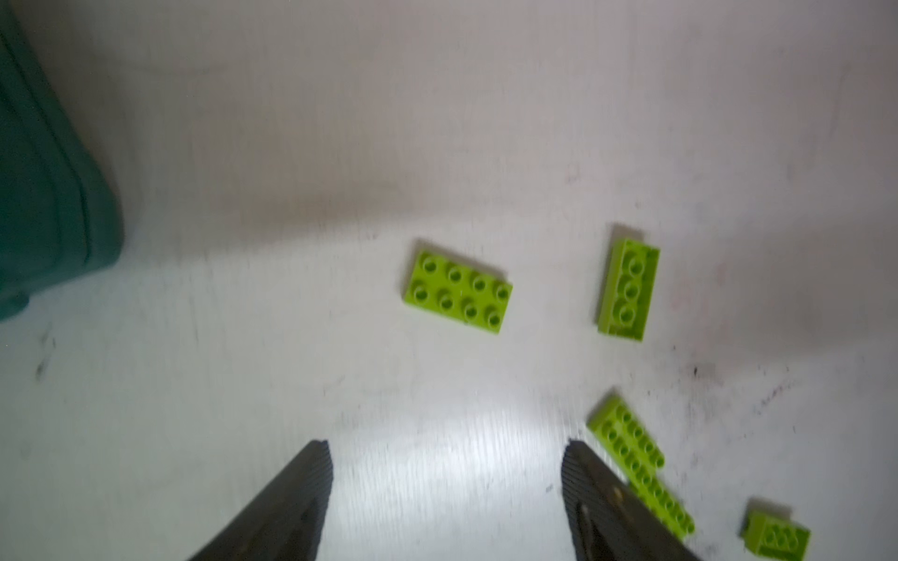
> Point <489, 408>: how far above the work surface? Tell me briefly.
It's 0.0 inches up.
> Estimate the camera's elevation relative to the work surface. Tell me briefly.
It's 7.4 inches up.
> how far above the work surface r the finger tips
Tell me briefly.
I'd estimate 3.9 inches.
